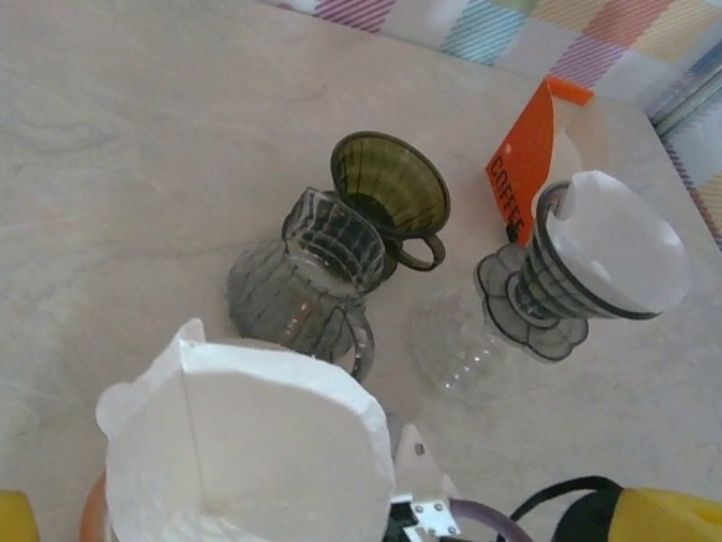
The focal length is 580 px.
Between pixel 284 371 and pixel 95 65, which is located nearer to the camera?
pixel 284 371

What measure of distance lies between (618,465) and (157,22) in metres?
0.603

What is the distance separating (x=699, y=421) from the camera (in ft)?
1.995

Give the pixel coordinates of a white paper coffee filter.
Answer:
[242, 485]

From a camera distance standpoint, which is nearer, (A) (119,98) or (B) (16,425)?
(B) (16,425)

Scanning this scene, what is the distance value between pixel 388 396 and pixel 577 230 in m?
0.193

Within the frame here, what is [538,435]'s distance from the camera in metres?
0.502

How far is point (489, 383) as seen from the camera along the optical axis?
505 mm

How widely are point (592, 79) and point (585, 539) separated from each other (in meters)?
0.786

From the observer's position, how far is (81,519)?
313 millimetres

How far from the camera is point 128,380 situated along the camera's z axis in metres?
0.368

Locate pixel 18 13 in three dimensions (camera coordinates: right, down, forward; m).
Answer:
(-0.299, -0.225, 0.490)

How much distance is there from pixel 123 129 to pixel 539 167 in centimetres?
38.2

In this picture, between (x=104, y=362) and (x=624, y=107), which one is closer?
(x=104, y=362)

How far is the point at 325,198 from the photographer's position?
41.1 centimetres

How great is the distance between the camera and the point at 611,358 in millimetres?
599

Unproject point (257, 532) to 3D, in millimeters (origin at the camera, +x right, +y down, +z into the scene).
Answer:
(-36, 91, 193)

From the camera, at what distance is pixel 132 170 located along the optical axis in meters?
0.458
